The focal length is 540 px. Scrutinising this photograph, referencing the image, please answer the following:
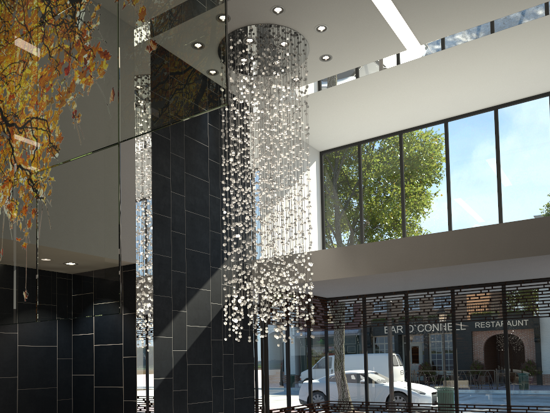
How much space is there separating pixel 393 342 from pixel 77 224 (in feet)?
30.1

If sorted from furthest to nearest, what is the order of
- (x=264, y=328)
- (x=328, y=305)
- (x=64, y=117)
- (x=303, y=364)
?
(x=328, y=305) → (x=303, y=364) → (x=264, y=328) → (x=64, y=117)

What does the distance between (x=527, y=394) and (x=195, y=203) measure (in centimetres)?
632

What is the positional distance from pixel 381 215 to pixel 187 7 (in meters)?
9.51

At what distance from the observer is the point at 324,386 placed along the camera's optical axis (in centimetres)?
1063

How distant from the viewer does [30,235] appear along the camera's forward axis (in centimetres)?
205

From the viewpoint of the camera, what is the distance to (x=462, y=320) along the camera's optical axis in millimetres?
9623

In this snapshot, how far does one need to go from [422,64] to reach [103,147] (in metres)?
7.80

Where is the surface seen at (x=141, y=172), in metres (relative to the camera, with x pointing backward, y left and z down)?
(-7.40, 1.76, -0.42)

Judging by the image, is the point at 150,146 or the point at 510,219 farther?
the point at 510,219

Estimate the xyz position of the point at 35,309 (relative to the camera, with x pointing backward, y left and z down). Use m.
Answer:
(-1.96, 0.89, 0.38)

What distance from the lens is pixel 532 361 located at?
29.0 feet

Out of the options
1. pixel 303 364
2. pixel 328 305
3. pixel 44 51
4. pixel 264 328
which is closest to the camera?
pixel 44 51

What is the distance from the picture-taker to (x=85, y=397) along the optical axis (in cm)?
699

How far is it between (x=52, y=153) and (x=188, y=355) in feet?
19.1

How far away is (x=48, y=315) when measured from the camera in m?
1.91

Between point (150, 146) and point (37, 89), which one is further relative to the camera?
point (150, 146)

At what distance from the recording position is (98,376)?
6930mm

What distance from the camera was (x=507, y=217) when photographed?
969cm

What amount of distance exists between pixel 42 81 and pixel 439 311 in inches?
353

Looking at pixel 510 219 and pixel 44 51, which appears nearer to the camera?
pixel 44 51

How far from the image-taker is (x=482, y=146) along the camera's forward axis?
33.7 ft

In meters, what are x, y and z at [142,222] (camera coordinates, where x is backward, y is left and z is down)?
(-7.21, 1.75, 0.22)
